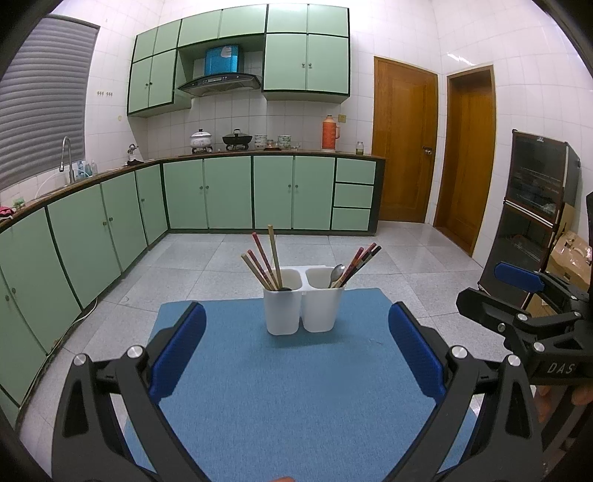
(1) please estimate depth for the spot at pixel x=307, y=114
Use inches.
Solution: 87.1 in.
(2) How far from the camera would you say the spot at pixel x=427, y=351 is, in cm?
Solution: 7.5 cm.
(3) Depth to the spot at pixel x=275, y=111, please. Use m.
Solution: 2.192 m.
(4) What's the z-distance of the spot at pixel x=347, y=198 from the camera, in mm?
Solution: 2071 mm.
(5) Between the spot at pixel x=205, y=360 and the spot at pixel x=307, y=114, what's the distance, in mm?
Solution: 2483 mm.
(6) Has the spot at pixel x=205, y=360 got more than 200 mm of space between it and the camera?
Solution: Yes.
